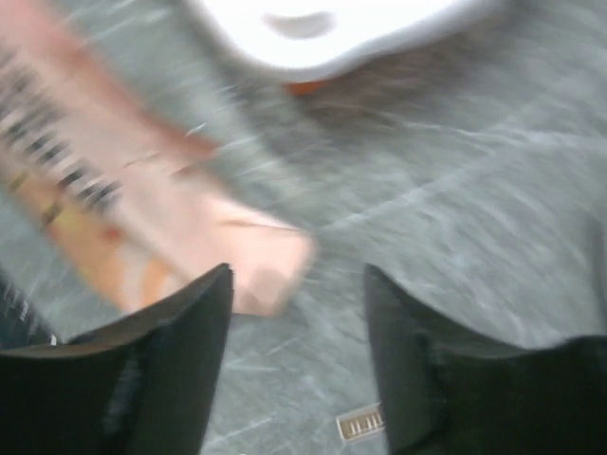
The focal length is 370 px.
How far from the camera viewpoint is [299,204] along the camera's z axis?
1.088ft

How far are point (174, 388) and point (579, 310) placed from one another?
35.7 cm

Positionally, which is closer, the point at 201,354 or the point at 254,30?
the point at 201,354

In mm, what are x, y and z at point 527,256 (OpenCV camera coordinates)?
(192, 28, 327)

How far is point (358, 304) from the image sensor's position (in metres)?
0.32

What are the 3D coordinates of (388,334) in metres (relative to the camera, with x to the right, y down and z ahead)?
(0.021, 0.029, 0.100)

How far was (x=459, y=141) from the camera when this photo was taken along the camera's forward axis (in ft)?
1.12

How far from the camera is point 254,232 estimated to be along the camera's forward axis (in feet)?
0.55

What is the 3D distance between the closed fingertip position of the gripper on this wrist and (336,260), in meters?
0.18

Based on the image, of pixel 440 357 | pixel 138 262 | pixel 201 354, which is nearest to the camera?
pixel 440 357

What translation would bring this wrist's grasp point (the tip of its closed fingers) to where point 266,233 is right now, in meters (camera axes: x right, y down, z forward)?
(-0.014, -0.015, 0.019)

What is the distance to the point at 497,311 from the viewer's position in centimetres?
32.0

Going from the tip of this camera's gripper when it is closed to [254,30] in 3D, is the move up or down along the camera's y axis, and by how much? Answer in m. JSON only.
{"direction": "up", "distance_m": 0.140}

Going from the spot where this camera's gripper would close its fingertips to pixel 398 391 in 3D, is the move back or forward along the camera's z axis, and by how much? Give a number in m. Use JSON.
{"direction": "back", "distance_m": 0.060}

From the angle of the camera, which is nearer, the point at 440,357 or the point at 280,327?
the point at 440,357

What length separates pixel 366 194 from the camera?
0.33 metres

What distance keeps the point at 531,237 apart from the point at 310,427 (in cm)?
25.2

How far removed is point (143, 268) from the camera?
20.1cm

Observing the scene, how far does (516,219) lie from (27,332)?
17.21 inches

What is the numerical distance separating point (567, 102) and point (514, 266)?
166mm

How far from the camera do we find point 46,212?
0.690ft

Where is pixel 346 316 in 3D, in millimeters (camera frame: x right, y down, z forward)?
(31, 78, 318)

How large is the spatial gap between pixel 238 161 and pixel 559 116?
301 mm

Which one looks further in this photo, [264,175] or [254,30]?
[264,175]

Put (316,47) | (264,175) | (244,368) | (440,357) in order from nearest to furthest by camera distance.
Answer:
(440,357), (316,47), (244,368), (264,175)

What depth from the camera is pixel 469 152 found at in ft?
1.11

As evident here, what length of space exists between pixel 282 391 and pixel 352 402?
0.06 meters
